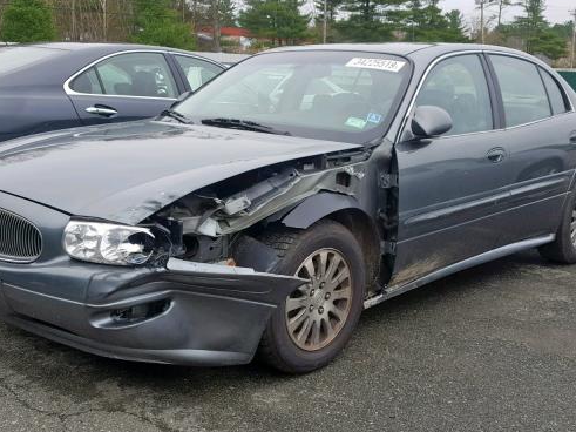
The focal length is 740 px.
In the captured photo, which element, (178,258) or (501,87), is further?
(501,87)

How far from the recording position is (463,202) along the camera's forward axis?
4340 mm

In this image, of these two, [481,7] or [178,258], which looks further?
[481,7]

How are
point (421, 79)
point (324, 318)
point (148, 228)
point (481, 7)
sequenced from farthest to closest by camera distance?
point (481, 7) → point (421, 79) → point (324, 318) → point (148, 228)

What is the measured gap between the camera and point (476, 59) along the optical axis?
4827 millimetres

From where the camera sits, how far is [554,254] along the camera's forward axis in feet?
18.5

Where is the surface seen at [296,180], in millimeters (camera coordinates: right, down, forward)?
(37, -164, 3392)

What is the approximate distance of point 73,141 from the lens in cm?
379

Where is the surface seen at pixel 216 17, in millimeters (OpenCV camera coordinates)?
(-4751, -13199, 49021)

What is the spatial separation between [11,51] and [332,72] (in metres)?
3.02

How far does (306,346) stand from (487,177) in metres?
1.71

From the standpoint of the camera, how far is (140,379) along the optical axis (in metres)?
3.41

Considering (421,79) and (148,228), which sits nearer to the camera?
(148,228)

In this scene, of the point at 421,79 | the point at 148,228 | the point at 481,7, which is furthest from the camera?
the point at 481,7

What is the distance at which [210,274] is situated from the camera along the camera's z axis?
9.58ft

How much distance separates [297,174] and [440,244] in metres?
1.21

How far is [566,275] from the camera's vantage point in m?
5.56

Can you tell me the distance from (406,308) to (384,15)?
171ft

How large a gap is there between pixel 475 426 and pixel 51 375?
1.89 metres

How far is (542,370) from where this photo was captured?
3.74 m

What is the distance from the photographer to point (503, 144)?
4.66 m

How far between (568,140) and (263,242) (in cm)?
300

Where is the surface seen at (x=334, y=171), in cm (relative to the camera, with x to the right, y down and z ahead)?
(23, -21, 359)
